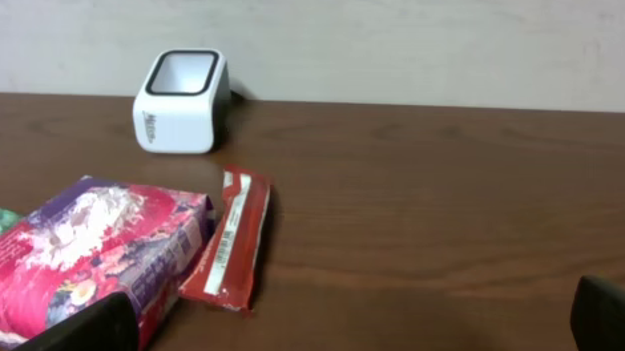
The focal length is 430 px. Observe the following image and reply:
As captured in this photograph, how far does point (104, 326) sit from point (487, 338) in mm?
260

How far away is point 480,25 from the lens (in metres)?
0.529

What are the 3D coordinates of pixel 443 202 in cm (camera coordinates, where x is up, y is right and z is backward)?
(-2.6, 12.6, -40.5)

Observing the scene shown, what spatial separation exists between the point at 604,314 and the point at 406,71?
1.725 ft

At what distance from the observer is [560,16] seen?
1.672 feet

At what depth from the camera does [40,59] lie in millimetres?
633

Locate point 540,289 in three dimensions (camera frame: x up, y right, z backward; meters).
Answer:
(-0.085, 0.171, -0.311)

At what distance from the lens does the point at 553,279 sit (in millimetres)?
318

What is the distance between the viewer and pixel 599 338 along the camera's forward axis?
0.082 m

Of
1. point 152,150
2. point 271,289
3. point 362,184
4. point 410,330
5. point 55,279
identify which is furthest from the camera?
point 152,150

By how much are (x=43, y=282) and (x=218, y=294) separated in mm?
100

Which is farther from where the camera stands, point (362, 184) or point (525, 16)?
point (525, 16)

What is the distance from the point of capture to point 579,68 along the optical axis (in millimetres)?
541

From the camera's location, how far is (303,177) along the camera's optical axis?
452 mm

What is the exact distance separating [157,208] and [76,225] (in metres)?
0.052

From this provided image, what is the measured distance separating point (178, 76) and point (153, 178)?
0.420 feet

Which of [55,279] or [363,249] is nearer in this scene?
[55,279]

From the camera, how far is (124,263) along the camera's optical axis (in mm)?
272

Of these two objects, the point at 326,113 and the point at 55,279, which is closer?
the point at 55,279

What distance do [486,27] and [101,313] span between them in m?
0.557

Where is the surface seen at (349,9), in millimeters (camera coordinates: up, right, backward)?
(210, 47, -540)

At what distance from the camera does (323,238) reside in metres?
0.369

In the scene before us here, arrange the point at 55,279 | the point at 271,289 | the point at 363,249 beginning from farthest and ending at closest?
the point at 363,249 > the point at 271,289 > the point at 55,279
